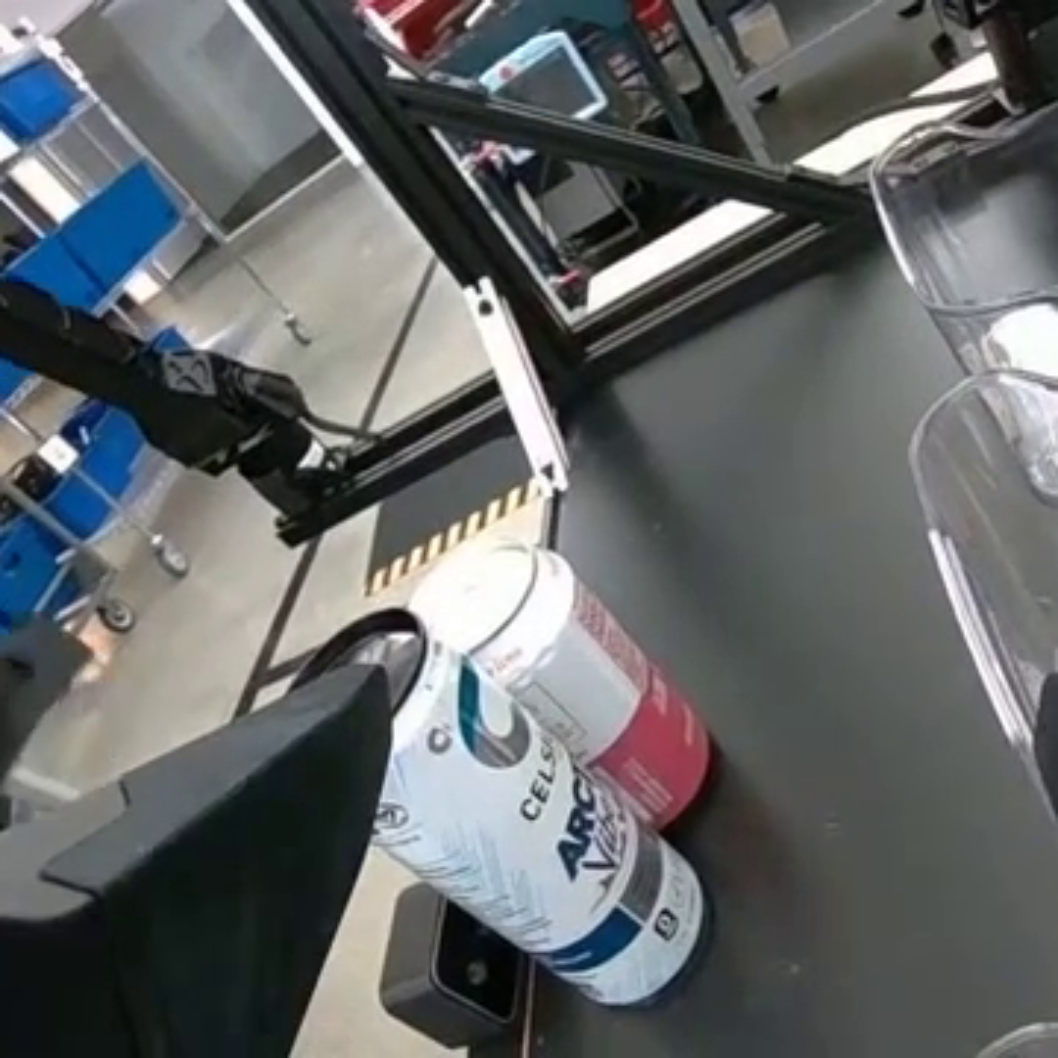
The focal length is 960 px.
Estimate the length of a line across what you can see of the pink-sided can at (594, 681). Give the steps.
True size ≈ 12.8 cm
Edge pixels: (453, 557), (704, 778)
Size in the image = sqrt((704 - 453)^2 + (778 - 557)^2) = 334 px
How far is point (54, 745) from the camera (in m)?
3.06
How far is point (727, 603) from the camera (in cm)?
43.9
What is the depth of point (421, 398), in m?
3.20
